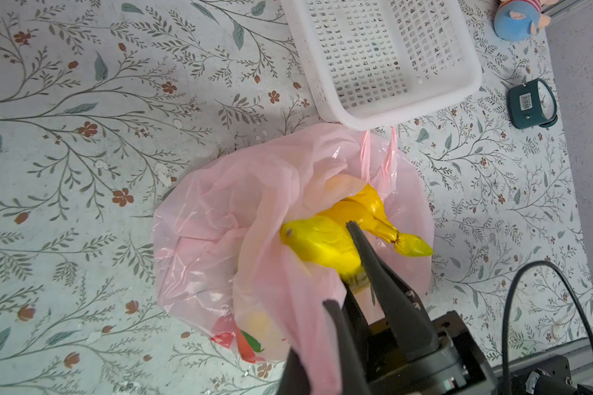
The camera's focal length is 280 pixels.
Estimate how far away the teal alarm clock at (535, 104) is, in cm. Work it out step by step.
True size ~ 9.5 cm
Edge pixels: (509, 111), (555, 99)
Apparent size = sqrt((555 - 509)**2 + (111 - 99)**2) = 48 px
Distance = focal length * true size / apparent size = 280 * 9.5 / 48 = 55.4 cm
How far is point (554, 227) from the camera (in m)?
0.570
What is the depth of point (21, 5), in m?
0.288
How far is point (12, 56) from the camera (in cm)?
27.8
